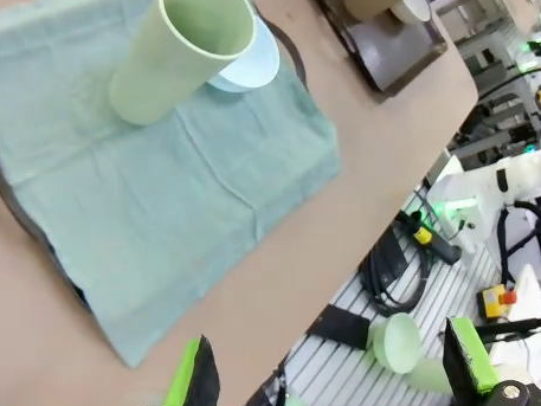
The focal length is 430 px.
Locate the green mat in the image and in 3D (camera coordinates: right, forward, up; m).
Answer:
(158,188), at (-0.114, 0.424, 0.014)

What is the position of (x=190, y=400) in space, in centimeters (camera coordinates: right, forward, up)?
(-2.2, 10.4, -5.2)

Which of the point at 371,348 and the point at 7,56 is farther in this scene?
the point at 371,348

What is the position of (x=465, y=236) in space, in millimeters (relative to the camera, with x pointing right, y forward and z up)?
(488, 1002, -87)

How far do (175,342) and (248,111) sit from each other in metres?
0.28

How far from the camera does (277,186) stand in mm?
501

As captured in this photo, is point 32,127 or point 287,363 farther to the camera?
point 287,363

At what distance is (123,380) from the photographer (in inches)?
14.30

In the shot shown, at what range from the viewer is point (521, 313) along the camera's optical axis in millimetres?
1067

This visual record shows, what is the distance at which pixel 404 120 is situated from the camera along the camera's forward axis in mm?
750

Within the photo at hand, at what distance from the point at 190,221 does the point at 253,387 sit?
0.637ft

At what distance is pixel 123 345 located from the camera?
1.210 feet

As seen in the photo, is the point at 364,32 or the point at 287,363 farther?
the point at 364,32

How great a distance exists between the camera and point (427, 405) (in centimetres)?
82.6

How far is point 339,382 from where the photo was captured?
69.8 centimetres

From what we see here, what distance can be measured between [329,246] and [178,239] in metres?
0.22

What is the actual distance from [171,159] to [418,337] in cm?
59.9

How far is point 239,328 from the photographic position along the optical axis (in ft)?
1.49
